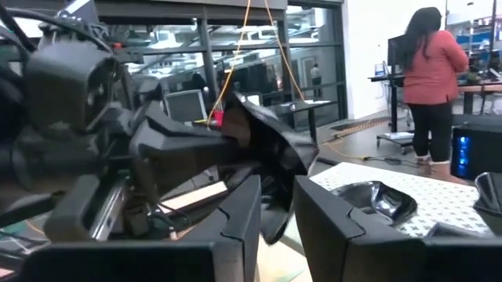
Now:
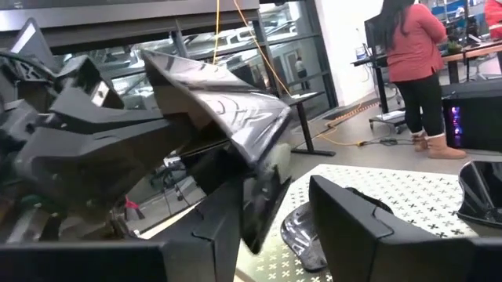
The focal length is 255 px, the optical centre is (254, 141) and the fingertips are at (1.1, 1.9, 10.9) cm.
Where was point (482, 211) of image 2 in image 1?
[493, 210]
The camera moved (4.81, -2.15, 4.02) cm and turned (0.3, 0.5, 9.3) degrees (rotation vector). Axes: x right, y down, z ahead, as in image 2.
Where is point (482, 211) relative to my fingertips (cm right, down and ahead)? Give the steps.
Same point in image 1: (493, 210)
Lens distortion: small
Corrected for the turn = (493, 210) rotated by (-0.3, -0.5, -9.3) degrees = (497, 172)
Disparity in y = 172 − 211 = -39 px
Pixels from centre = 172 − 141 = 31 px
Depth = (focal length × move down − pixels from centre × move ahead) ÷ disparity = (255 × (-2.15) − 31 × 4.02) ÷ (-39) = (-548.25 − 124.62) ÷ (-39) = -672.87 ÷ (-39) = 17.3 cm
Right of the camera ≈ 15.7 cm
Down from the camera ≈ 4.9 cm
Offset = (right, down, depth) − fingertips = (15.7, 4.9, 17.3) − (1.1, 1.9, 10.9) = (14.6, 3.0, 6.4) cm
If I closed now, would that point be between the fingertips? no
